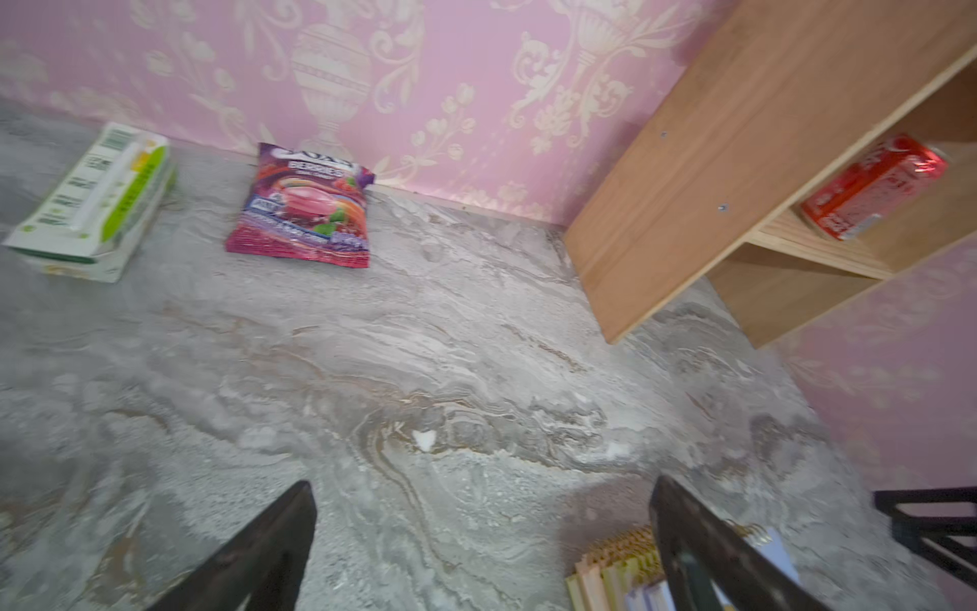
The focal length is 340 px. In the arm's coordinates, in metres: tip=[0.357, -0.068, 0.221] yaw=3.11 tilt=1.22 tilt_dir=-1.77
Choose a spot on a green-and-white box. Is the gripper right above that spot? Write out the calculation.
Green-and-white box: pixel (99, 206)
Going straight down, the gripper lands at: (363, 567)
Error right in the picture ≈ -0.246 m
Error up in the picture ≈ 0.194 m
Picture right, in the arm's axes = (cos(yaw), sin(yaw)) = (cos(3.11), sin(3.11)) = (-1.000, 0.032)
Picture up, in the arm's axes = (-sin(yaw), cos(yaw)) = (-0.032, -1.000)
Move = error right × picture right + error up × picture up = -0.246 × (-1.000, 0.032) + 0.194 × (-0.032, -1.000) = (0.240, -0.202) m
New position = tip + move = (0.357, -0.068) + (0.240, -0.202) = (0.597, -0.270) m
Length of the move = √(0.240² + (-0.202)²) = 0.314 m
Lined up (within 0.02 m)? 0.314 ≥ 0.02, so no
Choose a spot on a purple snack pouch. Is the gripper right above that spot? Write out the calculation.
Purple snack pouch: pixel (301, 206)
Going straight down, the gripper lands at: (363, 567)
Error right in the picture ≈ -0.130 m
Error up in the picture ≈ 0.273 m
Picture right, in the arm's axes = (cos(yaw), sin(yaw)) = (cos(3.11), sin(3.11)) = (-1.000, 0.032)
Picture up, in the arm's axes = (-sin(yaw), cos(yaw)) = (-0.032, -1.000)
Move = error right × picture right + error up × picture up = -0.130 × (-1.000, 0.032) + 0.273 × (-0.032, -1.000) = (0.121, -0.277) m
New position = tip + move = (0.357, -0.068) + (0.121, -0.277) = (0.478, -0.345) m
Length of the move = √(0.121² + (-0.277)²) = 0.302 m
Lined up (within 0.02 m)? 0.302 ≥ 0.02, so no
